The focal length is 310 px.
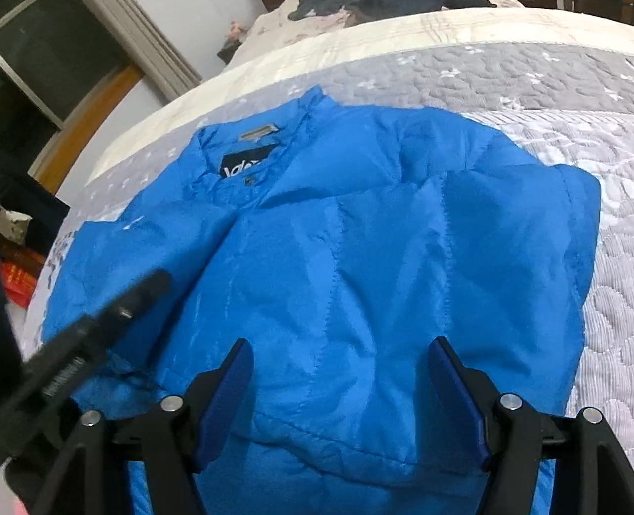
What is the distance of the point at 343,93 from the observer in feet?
0.93

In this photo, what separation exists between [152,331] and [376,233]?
15.7 centimetres

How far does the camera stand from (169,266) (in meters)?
0.19

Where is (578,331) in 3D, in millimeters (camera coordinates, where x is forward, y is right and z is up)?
(83, 101, -29)

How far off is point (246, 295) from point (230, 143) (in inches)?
7.72

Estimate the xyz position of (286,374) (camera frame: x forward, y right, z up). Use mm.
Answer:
(148, -16, -60)

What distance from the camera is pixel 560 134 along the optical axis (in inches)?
6.31

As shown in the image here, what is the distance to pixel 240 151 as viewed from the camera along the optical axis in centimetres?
28.9

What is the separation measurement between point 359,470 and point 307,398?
0.142ft

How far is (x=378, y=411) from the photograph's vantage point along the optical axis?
0.386ft

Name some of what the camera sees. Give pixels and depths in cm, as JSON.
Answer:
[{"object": "jacket", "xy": [365, 271], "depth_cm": 15.5}]

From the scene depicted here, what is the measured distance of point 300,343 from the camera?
6.12 inches

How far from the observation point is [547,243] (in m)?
0.10

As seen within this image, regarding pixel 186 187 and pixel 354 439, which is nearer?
pixel 354 439

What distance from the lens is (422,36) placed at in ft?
0.99

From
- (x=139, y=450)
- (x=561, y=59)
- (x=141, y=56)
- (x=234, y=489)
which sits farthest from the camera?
(x=141, y=56)

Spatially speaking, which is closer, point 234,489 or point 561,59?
point 234,489

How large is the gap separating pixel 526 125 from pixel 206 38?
2737 mm
